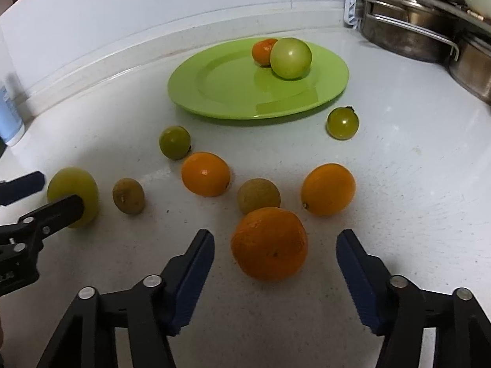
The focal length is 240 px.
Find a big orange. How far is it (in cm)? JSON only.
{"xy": [268, 244], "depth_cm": 11.3}
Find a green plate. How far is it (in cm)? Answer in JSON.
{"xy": [220, 83], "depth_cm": 28.1}
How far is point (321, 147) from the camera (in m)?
0.206
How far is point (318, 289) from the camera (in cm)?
12.8
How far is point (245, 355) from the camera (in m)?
0.102
